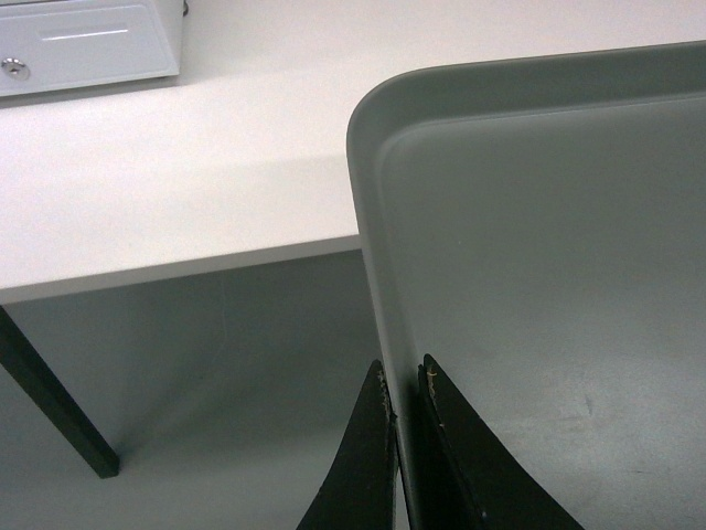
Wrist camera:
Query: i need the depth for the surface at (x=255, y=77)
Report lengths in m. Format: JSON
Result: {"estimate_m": 0.50}
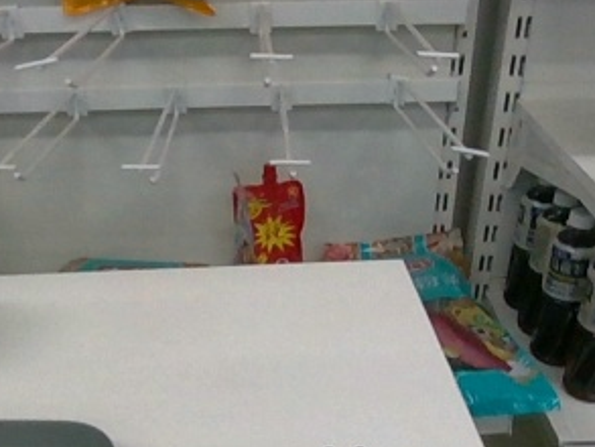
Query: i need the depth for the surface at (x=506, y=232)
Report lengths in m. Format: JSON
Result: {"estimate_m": 1.18}
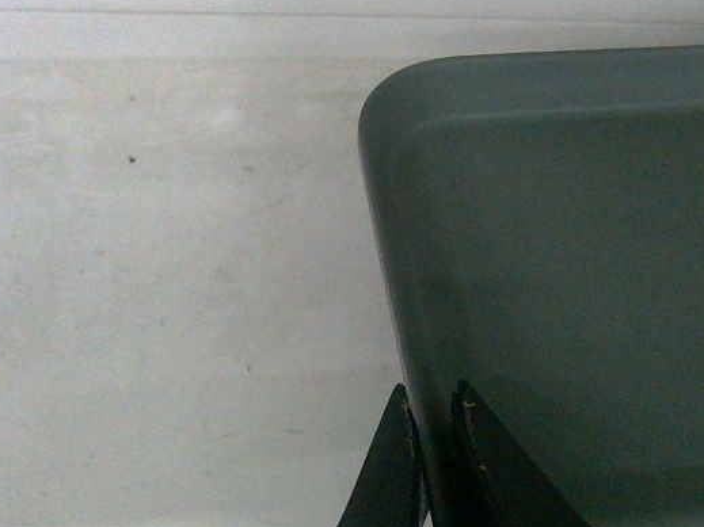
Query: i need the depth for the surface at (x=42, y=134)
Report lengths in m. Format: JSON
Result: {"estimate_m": 0.22}
